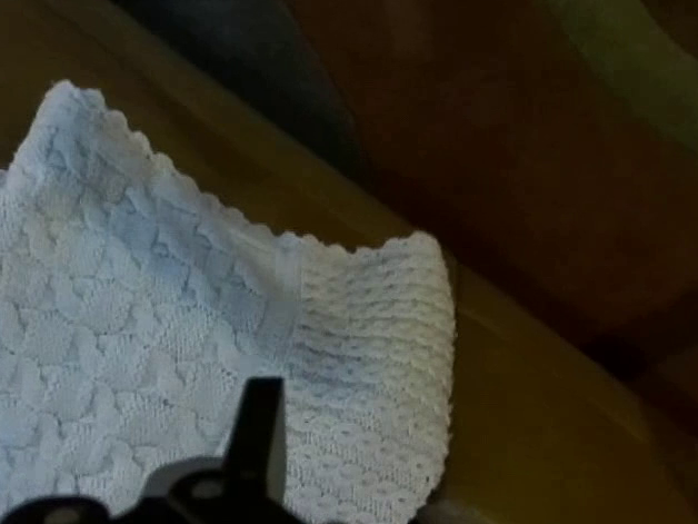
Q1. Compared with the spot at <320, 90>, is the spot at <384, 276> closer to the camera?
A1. yes

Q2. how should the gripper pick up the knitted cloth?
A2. pinch a bit of the fabric near an edge and lift slowly so the knit doesn't snag.

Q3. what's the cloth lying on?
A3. it's on a flat brownish-yellow surface with a straight edge.

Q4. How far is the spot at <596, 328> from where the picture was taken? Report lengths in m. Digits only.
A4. 1.33

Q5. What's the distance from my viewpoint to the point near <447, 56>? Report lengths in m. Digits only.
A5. 1.22

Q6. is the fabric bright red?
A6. no, it's white or off-white.

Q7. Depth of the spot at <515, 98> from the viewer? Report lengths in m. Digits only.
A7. 1.23

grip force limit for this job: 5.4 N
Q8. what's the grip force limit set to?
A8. the grip force limit is 5.4 N.

